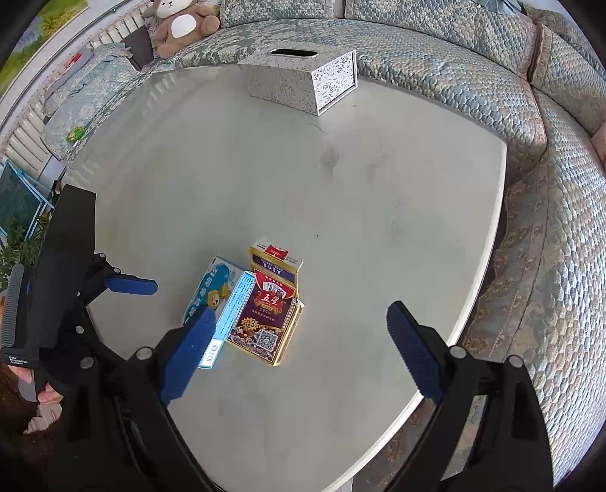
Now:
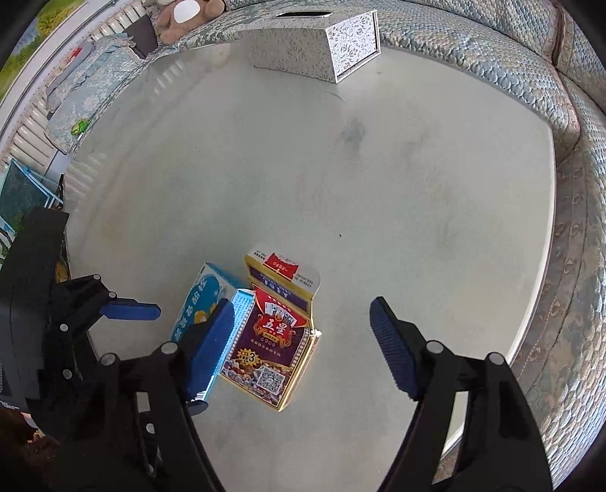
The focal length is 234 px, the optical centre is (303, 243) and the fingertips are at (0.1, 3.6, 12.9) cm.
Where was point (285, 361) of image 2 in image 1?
[277, 324]
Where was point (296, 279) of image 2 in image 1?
[286, 259]
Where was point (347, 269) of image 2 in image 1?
[323, 259]
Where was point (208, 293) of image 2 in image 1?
[220, 277]
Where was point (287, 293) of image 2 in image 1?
[280, 271]
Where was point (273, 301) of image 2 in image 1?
[269, 279]
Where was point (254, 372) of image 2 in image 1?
[254, 335]
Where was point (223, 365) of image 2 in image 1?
[229, 333]
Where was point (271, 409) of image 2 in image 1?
[267, 364]
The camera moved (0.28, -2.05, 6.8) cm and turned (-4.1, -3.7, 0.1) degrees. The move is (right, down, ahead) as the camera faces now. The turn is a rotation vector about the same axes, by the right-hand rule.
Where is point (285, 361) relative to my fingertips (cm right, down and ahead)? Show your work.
Same point in image 1: (277, 324)
Lens distortion: too large to triangulate
Estimated depth ≈ 14.6 cm
Right of the camera ≈ -1.3 cm
Down from the camera ≈ 8.2 cm
Offset = (right, down, depth) - fingertips = (-1.3, 8.2, 14.6) - (0.1, 3.6, 12.9) = (-1.4, 4.6, 1.7) cm
Between the fingers? no
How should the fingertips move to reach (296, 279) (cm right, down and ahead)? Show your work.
Same point in image 1: (286, 259)
Lens distortion: small
Without the rotation = (286, 259) rotated by (4.1, 3.7, -0.1) degrees = (301, 242)
Shift in y = 242 - 279 = -37 px
Pixels from centre = 242 - 243 = -1 px
Depth = (focal length × move down - pixels from centre × move ahead) / shift = (234 × (-2.05) - (-1) × 6.8) / (-37) = (-479.7 - (-6.8)) / (-37) = -472.9 / (-37) = 12.8 cm
Right of the camera = (x - centre x) × depth / focal length = (296 - 303) × 12.8 / 234 = -0.4 cm
Down from the camera = (y - centre y) × depth / focal length = (279 - 243) × 12.8 / 234 = 2.0 cm
Offset = (right, down, depth) - fingertips = (-0.4, 2.0, 12.8) - (0.1, 3.6, 12.9) = (-0.5, -1.6, -0.1) cm
Between the fingers? maybe
